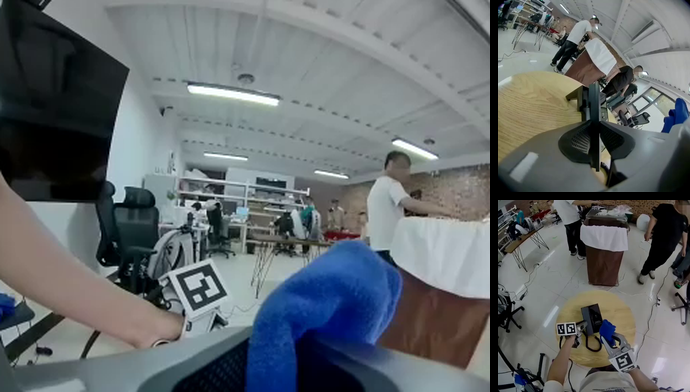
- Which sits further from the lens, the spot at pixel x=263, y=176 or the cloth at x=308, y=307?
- the spot at pixel x=263, y=176
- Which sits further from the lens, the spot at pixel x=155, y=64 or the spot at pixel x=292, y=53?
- the spot at pixel x=155, y=64
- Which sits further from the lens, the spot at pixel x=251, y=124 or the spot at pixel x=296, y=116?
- the spot at pixel x=251, y=124
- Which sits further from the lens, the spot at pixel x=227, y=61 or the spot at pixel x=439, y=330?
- the spot at pixel x=227, y=61
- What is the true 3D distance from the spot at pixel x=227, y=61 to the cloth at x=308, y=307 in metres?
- 3.04 metres
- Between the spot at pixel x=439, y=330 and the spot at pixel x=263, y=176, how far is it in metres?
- 4.37 metres
